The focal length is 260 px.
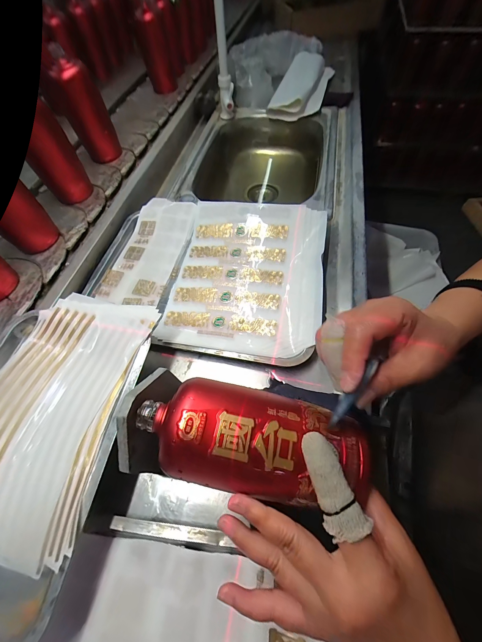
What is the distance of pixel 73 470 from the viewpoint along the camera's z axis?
0.270 metres

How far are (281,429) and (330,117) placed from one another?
0.810 metres

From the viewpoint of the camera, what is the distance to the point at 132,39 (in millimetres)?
946

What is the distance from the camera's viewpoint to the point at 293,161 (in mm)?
761

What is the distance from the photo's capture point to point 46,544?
236 millimetres

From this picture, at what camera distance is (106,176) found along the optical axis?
59.0 cm

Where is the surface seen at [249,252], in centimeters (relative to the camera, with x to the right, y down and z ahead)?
(1.6, -12.4, 47.1)

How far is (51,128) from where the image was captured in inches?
17.98

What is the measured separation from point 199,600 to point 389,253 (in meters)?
1.303

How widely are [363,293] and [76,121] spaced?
0.693m

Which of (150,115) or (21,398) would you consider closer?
(21,398)

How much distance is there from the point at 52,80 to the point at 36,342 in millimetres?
534

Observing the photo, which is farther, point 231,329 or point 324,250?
point 324,250

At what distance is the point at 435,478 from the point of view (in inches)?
9.91

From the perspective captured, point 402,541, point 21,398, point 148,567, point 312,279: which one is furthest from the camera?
point 312,279

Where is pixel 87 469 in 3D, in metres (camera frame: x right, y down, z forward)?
(-0.157, 0.153, 0.265)

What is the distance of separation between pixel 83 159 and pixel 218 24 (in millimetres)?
429

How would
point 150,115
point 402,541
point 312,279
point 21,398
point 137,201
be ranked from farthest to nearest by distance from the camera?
point 150,115, point 137,201, point 312,279, point 21,398, point 402,541

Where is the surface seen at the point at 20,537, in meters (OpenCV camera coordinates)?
(-0.208, 0.205, 0.244)

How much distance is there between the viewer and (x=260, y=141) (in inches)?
32.69

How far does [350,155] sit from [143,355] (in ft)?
2.102

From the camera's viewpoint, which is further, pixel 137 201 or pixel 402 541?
pixel 137 201

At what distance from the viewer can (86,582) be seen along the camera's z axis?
0.830 feet
